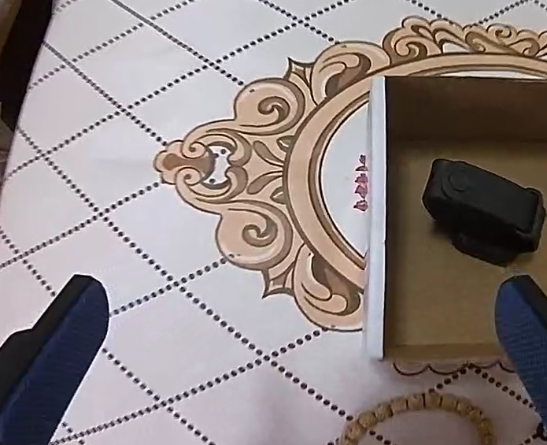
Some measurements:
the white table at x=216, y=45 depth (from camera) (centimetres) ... 29
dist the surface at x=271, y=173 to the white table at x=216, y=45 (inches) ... 4
